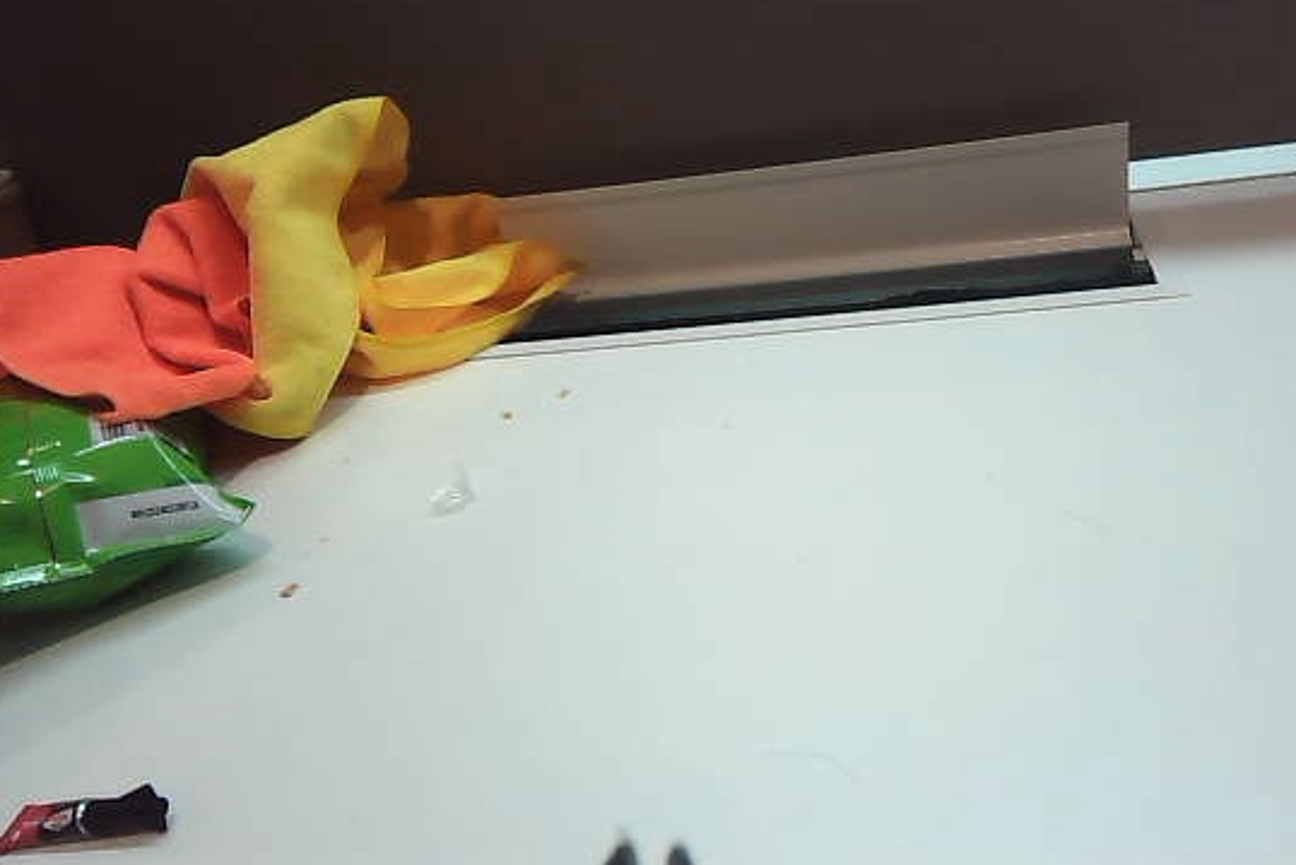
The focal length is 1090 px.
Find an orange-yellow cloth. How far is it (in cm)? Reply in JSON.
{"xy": [374, 290], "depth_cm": 60.0}
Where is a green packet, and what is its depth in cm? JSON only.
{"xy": [78, 502], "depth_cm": 41.5}
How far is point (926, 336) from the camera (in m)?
0.532
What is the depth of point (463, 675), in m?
0.364
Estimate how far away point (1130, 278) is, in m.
0.551
